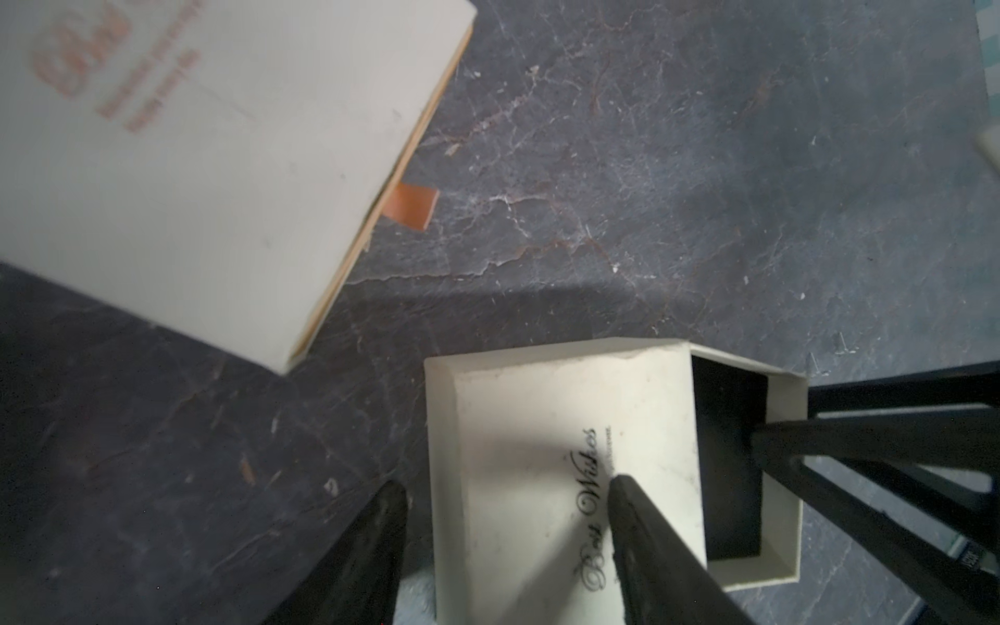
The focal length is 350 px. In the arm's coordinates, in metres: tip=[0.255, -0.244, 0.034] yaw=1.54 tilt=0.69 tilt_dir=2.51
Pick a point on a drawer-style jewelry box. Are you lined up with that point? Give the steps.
Drawer-style jewelry box: at (540, 460)
Going straight down, the gripper lands at: (504, 501)
Offset right in the image: about 0.005 m
Offset up in the image: about 0.013 m
Image right, in the arm's axes = (cos(yaw), sin(yaw)) = (cos(1.54), sin(1.54)) = (0.031, 1.000)
Image up, in the arm's axes = (-sin(yaw), cos(yaw)) = (-1.000, 0.031)
Move = offset right * image right + offset up * image up = 0.005 * (0.031, 1.000) + 0.013 * (-1.000, 0.031) = (-0.013, 0.005) m
Target = tip + move = (0.255, -0.244) + (-0.013, 0.005) = (0.242, -0.239) m
Distance to move = sqrt((-0.013)^2 + 0.005^2) = 0.014 m
Lined up (within 0.02 m)? 0.014 < 0.02, so yes
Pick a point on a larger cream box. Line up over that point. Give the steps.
Larger cream box: at (189, 162)
Going straight down, the gripper lands at: (504, 501)
Offset right in the image: about -0.067 m
Offset up in the image: about 0.071 m
Image right, in the arm's axes = (cos(yaw), sin(yaw)) = (cos(1.54), sin(1.54)) = (0.031, 1.000)
Image up, in the arm's axes = (-sin(yaw), cos(yaw)) = (-1.000, 0.031)
Move = offset right * image right + offset up * image up = -0.067 * (0.031, 1.000) + 0.071 * (-1.000, 0.031) = (-0.073, -0.065) m
Target = tip + move = (0.255, -0.244) + (-0.073, -0.065) = (0.182, -0.309) m
Distance to move = sqrt((-0.073)^2 + (-0.065)^2) = 0.098 m
Already lined up (within 0.02 m)? 0.098 >= 0.02, so no
